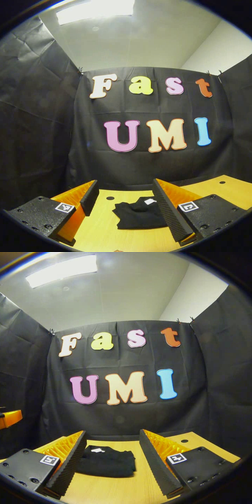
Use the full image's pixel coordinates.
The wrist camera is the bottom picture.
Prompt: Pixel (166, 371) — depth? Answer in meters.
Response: 1.025 meters.

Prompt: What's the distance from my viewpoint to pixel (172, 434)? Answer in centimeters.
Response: 89.8 centimeters.

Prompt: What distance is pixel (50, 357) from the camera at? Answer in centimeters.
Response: 108.6 centimeters.

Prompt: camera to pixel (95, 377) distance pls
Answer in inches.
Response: 40.9 inches.

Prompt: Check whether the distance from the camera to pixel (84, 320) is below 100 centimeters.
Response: No.

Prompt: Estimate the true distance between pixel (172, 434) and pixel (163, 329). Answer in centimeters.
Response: 125.5 centimeters.

